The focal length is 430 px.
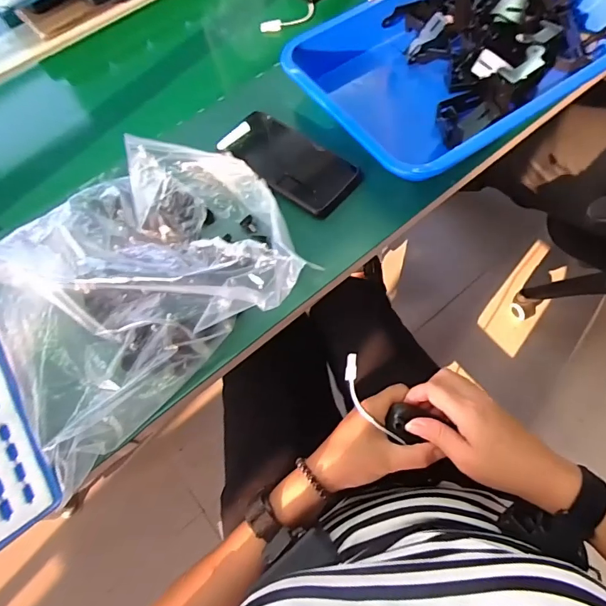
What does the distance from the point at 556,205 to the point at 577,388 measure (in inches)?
20.23

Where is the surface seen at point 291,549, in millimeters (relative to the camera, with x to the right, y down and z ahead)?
(-8, 207, 367)

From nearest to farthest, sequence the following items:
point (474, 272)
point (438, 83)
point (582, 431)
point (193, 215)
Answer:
1. point (193, 215)
2. point (438, 83)
3. point (582, 431)
4. point (474, 272)

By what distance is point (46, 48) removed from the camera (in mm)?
664

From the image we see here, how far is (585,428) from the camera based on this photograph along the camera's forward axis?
1019mm

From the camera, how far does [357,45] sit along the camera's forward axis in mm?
553

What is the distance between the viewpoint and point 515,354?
112.0 centimetres

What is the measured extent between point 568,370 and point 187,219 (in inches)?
41.27

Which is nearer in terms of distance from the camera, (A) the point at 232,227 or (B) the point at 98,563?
(A) the point at 232,227

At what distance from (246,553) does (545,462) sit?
26.7 centimetres

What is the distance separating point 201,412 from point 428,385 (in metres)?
0.876

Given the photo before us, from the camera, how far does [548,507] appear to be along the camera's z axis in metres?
0.327

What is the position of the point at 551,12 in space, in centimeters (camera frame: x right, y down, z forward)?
(29.3, -34.1, 48.9)

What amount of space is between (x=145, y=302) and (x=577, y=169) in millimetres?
751

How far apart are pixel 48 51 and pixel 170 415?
0.832m

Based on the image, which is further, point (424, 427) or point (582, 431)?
point (582, 431)

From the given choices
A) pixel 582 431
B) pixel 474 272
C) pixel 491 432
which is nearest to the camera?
pixel 491 432

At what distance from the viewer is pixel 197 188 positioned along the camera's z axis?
19.58 inches

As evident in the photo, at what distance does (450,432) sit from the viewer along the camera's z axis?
382 millimetres

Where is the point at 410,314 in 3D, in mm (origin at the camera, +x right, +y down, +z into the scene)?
(305, 32, 1198)

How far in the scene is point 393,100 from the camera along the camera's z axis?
1.731ft

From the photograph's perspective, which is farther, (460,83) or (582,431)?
(582,431)

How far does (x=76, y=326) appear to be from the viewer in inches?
16.08
